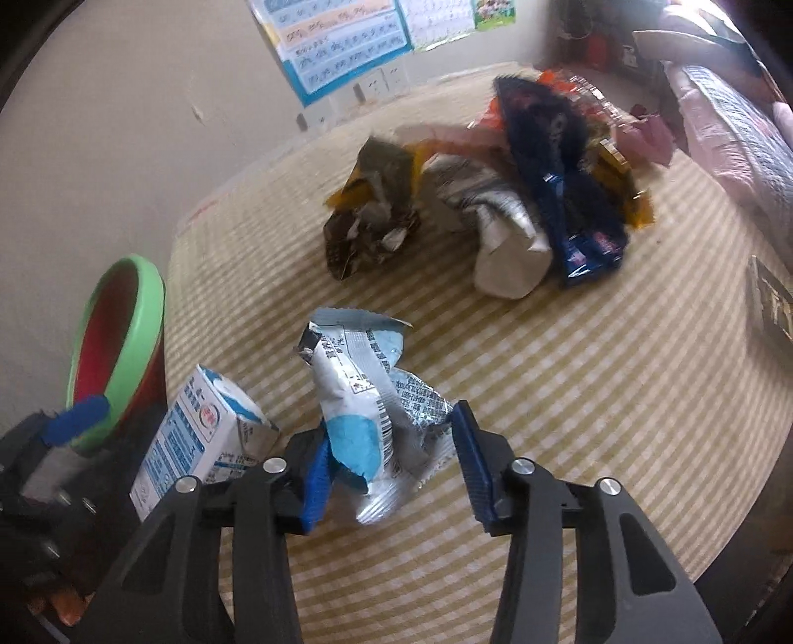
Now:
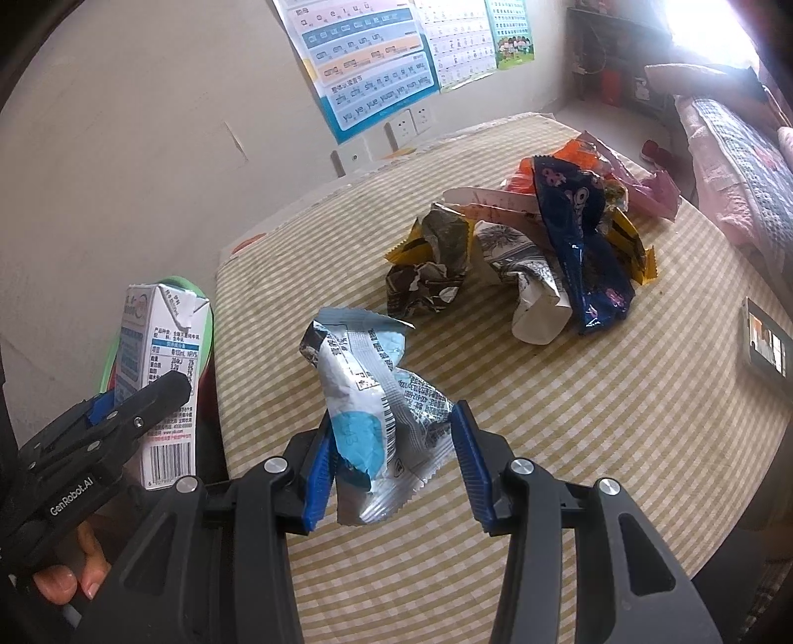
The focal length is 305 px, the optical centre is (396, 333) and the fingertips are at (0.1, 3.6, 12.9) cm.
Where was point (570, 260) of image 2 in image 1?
[546, 196]
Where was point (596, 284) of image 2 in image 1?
[582, 226]
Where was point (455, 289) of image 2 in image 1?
[403, 232]
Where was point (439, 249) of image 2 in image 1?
[382, 188]
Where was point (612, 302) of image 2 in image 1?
[602, 249]
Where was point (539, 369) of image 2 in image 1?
[512, 328]
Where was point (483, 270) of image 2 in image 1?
[439, 212]
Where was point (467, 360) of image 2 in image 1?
[421, 319]
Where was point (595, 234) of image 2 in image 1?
[578, 171]
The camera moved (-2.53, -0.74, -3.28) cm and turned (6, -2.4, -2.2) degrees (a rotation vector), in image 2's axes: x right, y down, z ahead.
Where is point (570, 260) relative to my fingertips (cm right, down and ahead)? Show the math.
Same point in image 1: (546, 196)
Lens distortion: too large to triangulate
Depth by eye ≈ 16.7 cm
Right of the camera ≈ 11.0 cm
Down from the camera ≈ -4.6 cm
Offset = (right, down, depth) − fingertips = (11.0, -4.6, 16.7) − (0.1, 3.6, 12.9) = (10.9, -8.2, 3.8) cm
Would closing now pinch that exact spot? no
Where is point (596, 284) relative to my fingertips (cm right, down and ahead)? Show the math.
Same point in image 1: (582, 226)
Lens distortion: too large to triangulate
Depth by eye ≈ 17.6 cm
Right of the camera ≈ 13.9 cm
Down from the camera ≈ -3.4 cm
Offset = (right, down, depth) − fingertips = (13.9, -3.4, 17.6) − (0.1, 3.6, 12.9) = (13.8, -7.0, 4.7) cm
Would closing now pinch that exact spot? no
